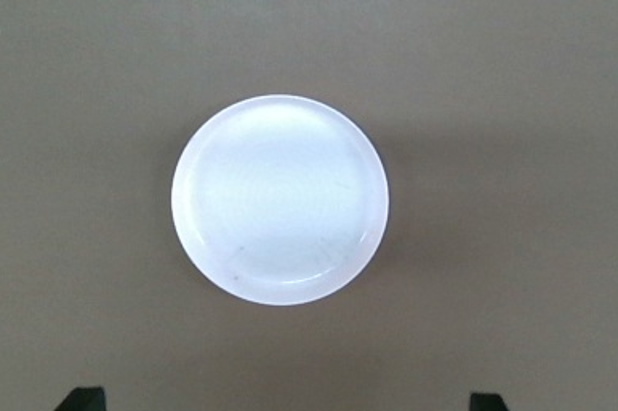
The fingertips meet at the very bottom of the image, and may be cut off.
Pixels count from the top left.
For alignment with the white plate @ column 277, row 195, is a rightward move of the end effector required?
no

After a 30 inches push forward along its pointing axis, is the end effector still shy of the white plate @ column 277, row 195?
no

